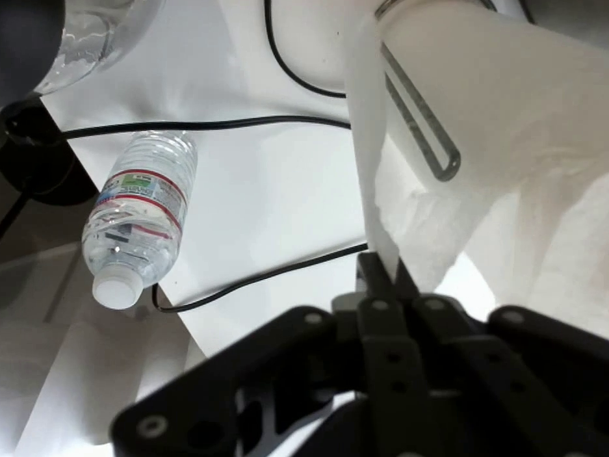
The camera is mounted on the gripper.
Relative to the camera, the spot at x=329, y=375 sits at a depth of twelve centimetres.
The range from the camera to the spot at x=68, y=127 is forty-three centimetres.
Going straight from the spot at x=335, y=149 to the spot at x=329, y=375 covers thirty-six centimetres.
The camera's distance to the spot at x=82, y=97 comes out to forty-two centimetres.
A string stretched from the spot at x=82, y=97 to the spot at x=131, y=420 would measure forty centimetres.
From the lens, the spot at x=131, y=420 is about eight centimetres away.
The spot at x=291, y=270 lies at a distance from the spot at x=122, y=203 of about twenty-seven centimetres.
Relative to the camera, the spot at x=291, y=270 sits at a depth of fifty-six centimetres.
